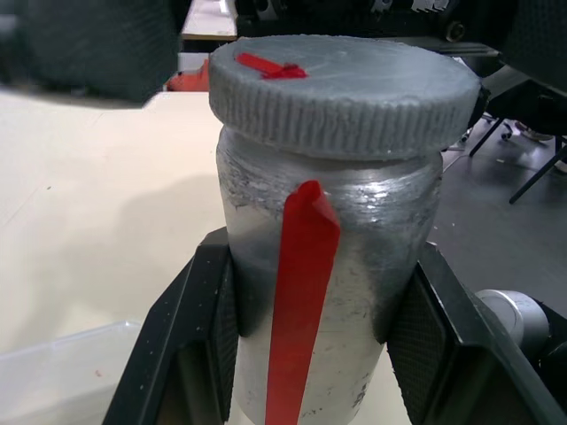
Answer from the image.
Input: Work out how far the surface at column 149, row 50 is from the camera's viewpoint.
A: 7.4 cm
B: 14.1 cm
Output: A
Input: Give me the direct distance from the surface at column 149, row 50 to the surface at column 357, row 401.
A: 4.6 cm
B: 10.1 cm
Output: B
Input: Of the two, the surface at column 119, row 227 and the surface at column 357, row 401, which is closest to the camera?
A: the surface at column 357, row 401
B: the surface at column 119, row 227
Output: A
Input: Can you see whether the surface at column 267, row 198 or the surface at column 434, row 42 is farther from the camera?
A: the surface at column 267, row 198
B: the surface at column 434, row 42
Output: B
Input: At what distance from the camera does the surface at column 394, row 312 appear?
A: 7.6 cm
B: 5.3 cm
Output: A
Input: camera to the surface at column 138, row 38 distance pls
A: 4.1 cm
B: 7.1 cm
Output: B
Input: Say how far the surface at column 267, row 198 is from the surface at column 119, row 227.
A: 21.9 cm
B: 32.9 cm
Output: B
